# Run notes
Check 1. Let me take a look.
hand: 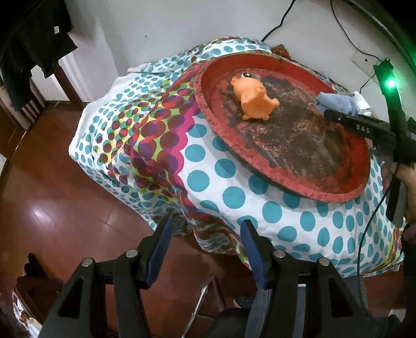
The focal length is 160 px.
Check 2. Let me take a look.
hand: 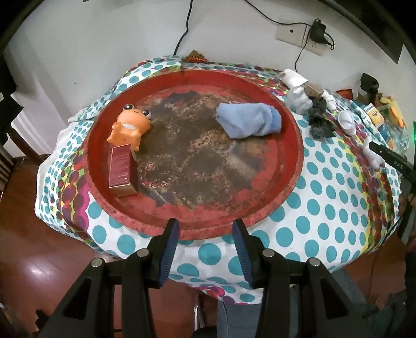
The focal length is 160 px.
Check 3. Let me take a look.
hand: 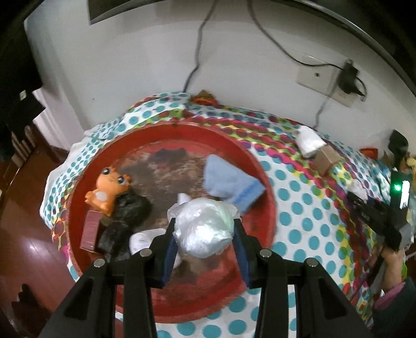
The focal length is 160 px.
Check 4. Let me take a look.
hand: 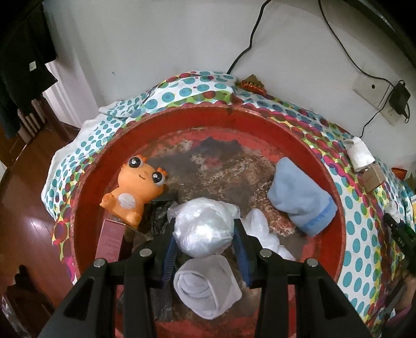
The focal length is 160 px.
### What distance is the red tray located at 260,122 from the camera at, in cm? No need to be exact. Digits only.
21

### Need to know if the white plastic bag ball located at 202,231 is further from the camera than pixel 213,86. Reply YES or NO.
NO

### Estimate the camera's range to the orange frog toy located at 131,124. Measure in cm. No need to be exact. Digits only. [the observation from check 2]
19

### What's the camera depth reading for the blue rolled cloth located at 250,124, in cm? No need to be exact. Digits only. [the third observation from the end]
21

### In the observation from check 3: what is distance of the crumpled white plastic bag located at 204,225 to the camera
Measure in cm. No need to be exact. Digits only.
9

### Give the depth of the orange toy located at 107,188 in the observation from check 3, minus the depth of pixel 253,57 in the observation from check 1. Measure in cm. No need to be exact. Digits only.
-4

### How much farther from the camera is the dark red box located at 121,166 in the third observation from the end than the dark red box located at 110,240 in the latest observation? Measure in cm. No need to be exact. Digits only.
4

